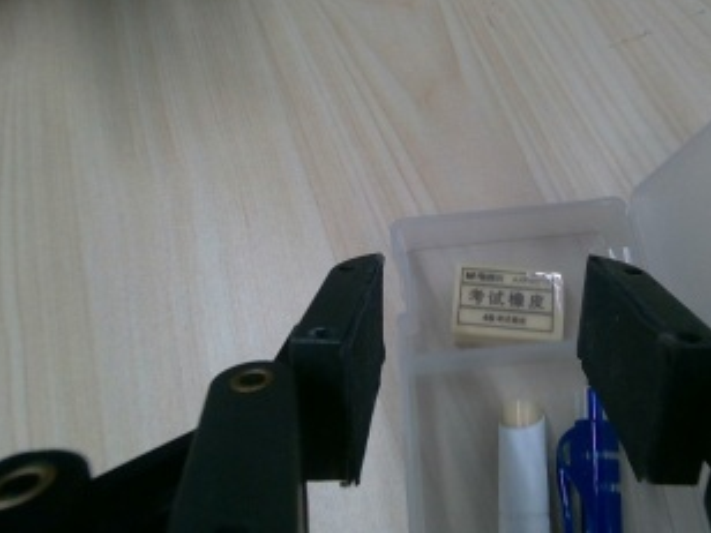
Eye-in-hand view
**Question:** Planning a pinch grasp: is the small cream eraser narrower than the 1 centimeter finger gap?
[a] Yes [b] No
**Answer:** [b]

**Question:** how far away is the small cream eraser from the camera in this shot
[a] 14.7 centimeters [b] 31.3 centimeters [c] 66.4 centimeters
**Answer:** [a]

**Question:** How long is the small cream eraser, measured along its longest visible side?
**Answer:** 3.2 centimeters

